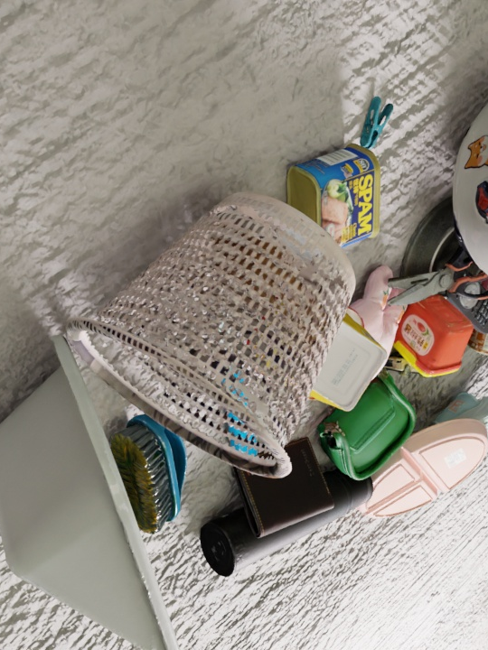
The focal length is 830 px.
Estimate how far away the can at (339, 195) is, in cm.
86.4
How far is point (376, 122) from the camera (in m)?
0.88
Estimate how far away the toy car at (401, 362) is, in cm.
111.7
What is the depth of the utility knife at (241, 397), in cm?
91.4
